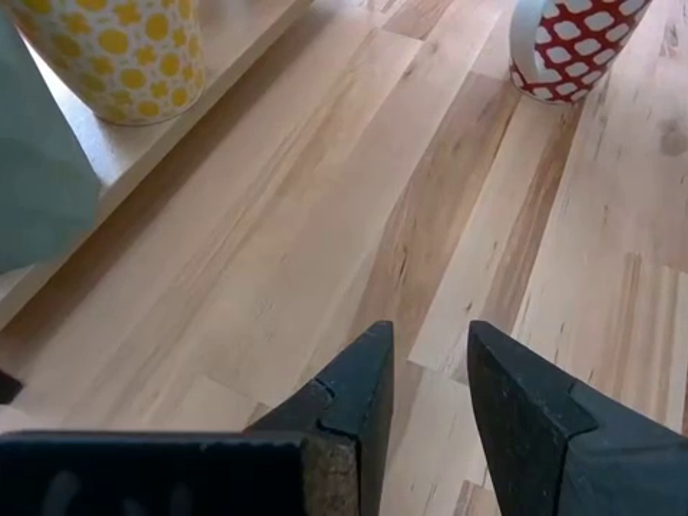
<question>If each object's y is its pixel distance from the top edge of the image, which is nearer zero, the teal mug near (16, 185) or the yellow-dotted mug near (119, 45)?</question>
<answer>the yellow-dotted mug</answer>
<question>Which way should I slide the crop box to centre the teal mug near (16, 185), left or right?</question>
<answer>left</answer>
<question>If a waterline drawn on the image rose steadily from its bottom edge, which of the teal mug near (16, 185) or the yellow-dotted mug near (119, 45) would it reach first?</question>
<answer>the teal mug</answer>
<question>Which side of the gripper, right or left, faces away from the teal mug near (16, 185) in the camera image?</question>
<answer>right</answer>
